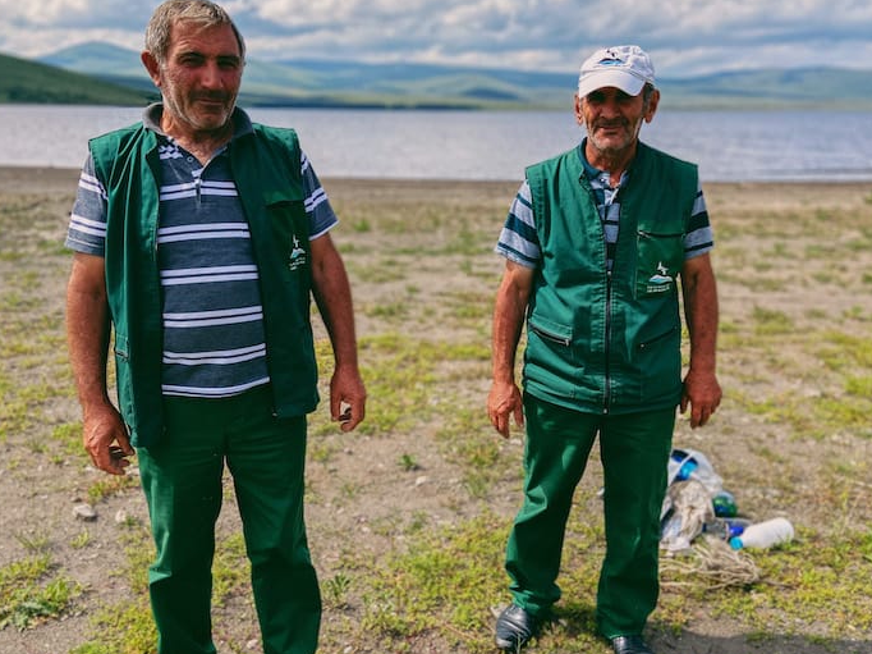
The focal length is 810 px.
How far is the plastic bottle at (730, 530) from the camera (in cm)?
532.0
